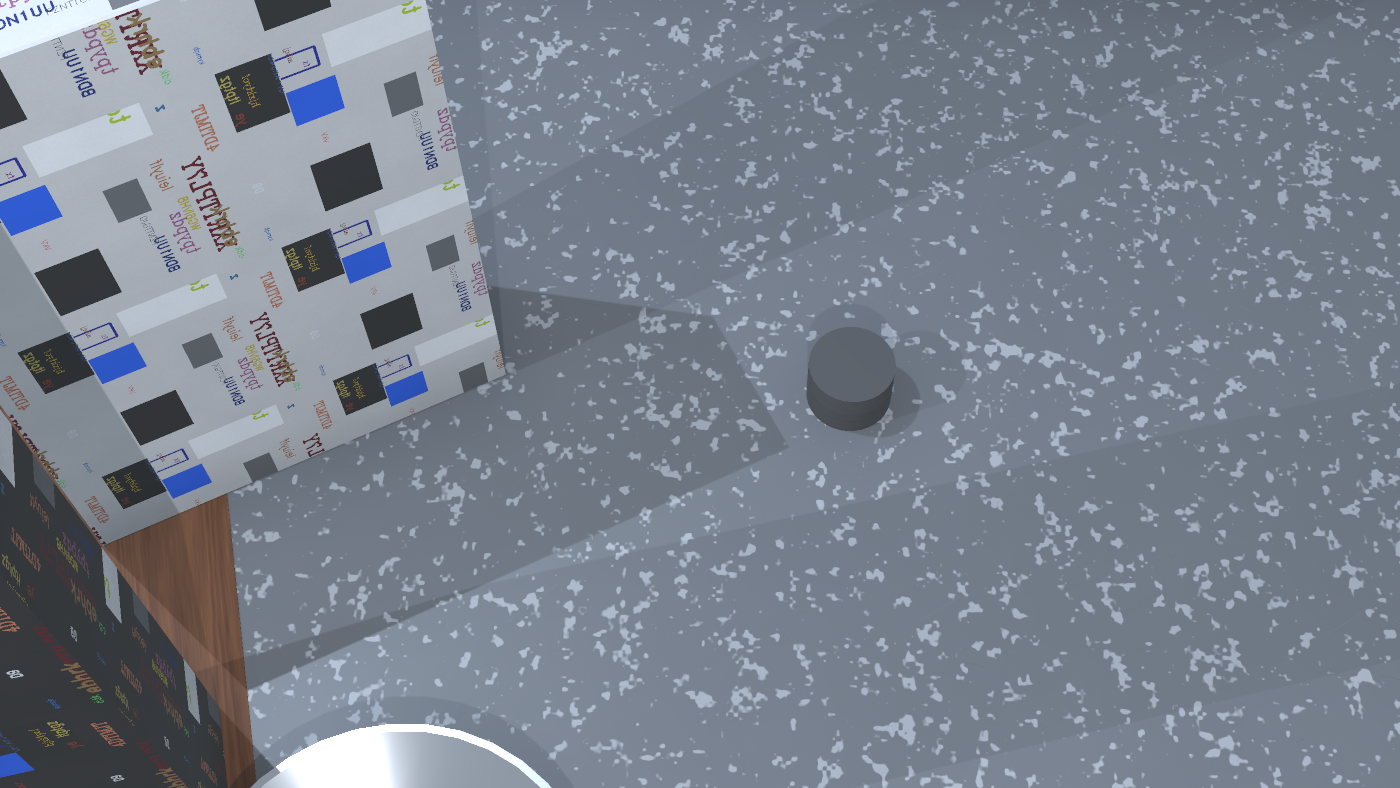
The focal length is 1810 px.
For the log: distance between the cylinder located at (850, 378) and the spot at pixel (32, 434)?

About 32.5 centimeters

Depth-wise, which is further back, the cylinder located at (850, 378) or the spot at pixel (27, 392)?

The cylinder located at (850, 378)

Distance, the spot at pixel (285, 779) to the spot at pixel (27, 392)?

About 17.3 centimeters

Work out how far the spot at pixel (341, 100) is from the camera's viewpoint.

About 59.9 centimeters

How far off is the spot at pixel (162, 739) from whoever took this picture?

About 61.2 centimeters

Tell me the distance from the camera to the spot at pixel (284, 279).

About 66.4 centimeters

